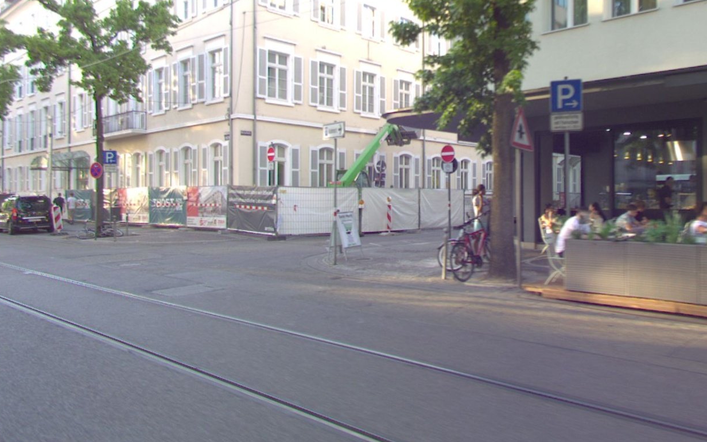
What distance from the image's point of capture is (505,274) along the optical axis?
1029 centimetres

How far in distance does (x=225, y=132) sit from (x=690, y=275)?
842 inches

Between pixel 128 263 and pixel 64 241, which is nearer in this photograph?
pixel 128 263

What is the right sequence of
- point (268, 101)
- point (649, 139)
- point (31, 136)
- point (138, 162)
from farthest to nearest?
point (31, 136) → point (138, 162) → point (268, 101) → point (649, 139)

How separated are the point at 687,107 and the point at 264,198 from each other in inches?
589

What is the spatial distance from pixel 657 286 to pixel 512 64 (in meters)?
4.15

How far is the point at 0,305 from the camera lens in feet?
29.8

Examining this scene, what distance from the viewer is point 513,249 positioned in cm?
1029

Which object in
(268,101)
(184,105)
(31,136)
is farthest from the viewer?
(31,136)

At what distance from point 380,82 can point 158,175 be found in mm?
12440

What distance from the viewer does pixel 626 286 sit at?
7.72 metres

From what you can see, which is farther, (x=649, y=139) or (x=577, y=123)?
(x=649, y=139)

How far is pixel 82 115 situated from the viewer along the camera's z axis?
3713 centimetres

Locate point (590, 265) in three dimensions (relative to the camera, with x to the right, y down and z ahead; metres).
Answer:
(3.45, 0.64, 8.09)

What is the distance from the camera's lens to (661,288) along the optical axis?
7.37 meters

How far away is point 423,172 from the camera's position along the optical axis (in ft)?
108

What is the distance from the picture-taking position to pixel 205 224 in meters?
25.6

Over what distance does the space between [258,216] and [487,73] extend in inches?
532

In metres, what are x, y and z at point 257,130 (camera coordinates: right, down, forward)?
(-4.14, -3.89, 25.43)

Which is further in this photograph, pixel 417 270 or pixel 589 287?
pixel 417 270

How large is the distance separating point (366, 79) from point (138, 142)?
12655mm

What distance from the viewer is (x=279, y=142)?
86.1 feet

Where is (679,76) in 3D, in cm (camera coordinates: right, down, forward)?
(589, -254, 970)
